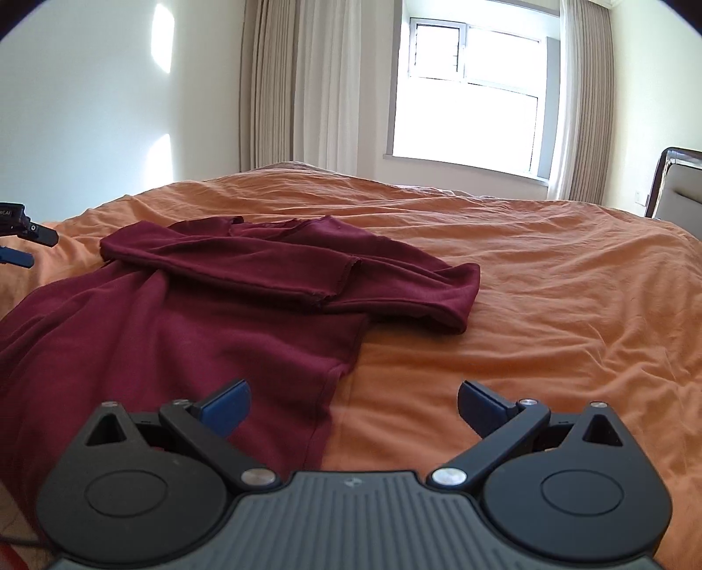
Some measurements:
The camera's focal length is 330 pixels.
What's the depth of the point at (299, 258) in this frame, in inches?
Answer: It's about 13.5 inches away.
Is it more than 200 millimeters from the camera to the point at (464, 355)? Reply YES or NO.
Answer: YES
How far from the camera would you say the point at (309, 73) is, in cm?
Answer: About 226.6 centimeters from the camera.
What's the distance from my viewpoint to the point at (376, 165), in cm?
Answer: Estimated at 260.5 centimeters.
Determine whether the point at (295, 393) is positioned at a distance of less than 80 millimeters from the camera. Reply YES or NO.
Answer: NO
